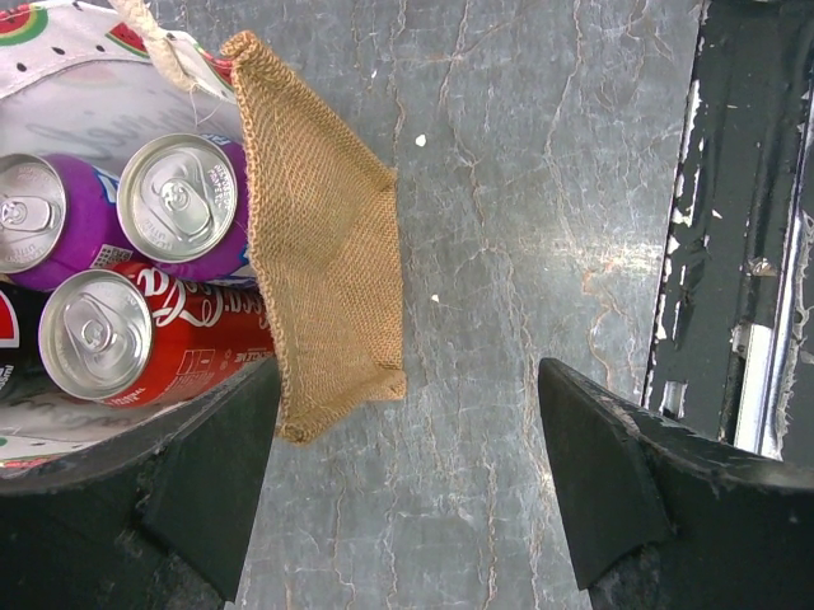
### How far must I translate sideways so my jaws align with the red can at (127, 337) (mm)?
114 mm to the left.

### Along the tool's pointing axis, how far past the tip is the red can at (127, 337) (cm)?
3.8 cm.

